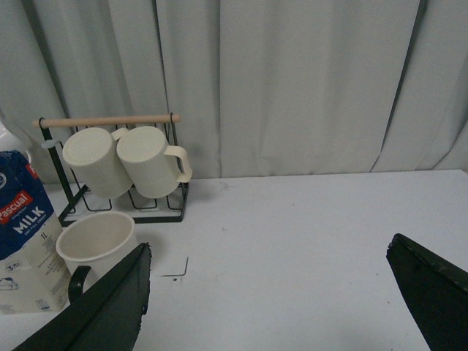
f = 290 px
<question>Robot, is the cup at pixel x=99, y=245 under 69 centimetres from your finger tips? Yes or no?</question>
<answer>yes</answer>
<question>how far from the milk at pixel x=25, y=234 are the gripper tips right now
A rough figure will do.</question>
<answer>32 centimetres</answer>
